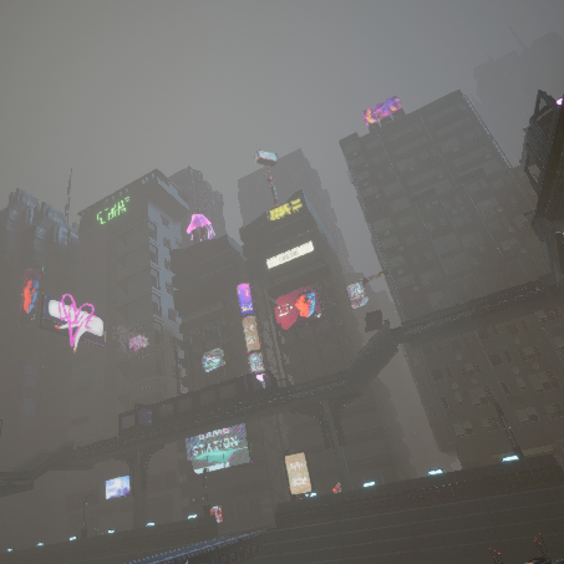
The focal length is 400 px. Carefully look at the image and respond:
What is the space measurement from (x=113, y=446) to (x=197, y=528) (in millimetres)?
15564

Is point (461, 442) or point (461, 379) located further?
point (461, 379)

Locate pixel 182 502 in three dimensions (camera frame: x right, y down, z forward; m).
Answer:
(-15.12, 33.13, 57.75)

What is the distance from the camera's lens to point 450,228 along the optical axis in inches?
2025

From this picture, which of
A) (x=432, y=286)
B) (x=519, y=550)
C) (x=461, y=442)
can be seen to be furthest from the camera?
(x=432, y=286)

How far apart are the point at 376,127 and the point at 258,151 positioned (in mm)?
19957

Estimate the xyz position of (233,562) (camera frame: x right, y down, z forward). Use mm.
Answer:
(-4123, 23231, 32064)

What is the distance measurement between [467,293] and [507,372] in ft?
31.7

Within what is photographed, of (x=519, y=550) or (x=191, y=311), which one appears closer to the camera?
(x=519, y=550)

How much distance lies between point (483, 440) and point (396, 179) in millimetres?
35536

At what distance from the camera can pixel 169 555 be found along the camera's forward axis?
27.0 metres

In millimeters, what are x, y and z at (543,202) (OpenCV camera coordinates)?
(18616, -5669, 30529)

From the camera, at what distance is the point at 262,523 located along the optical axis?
4732cm

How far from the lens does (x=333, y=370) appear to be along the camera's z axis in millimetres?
52735

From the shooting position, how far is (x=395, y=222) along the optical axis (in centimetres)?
5673

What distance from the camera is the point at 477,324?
40.4 metres

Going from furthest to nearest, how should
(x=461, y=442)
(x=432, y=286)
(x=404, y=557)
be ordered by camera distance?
(x=432, y=286) > (x=461, y=442) > (x=404, y=557)

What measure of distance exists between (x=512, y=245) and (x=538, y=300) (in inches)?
498

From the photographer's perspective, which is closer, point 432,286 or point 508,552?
point 508,552

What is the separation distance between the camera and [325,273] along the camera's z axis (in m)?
56.7

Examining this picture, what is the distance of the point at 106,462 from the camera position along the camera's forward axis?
212ft

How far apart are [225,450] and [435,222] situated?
4044 centimetres

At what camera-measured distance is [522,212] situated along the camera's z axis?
5073 cm
